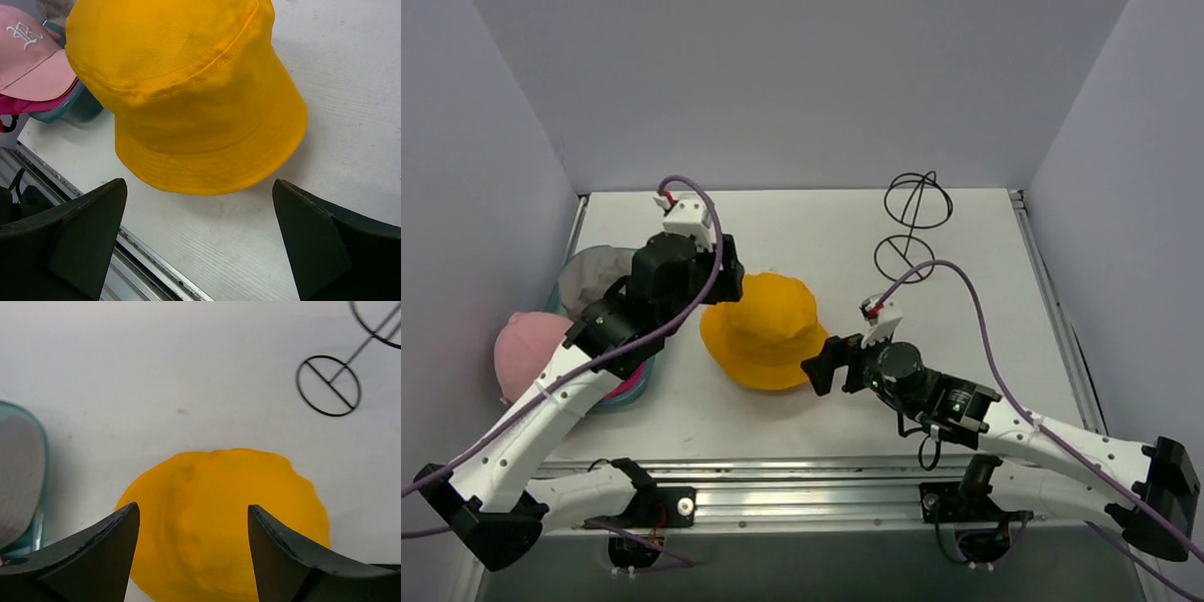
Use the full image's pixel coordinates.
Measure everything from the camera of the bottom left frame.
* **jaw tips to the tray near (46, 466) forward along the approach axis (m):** 0.145
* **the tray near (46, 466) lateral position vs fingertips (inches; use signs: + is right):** -7.6
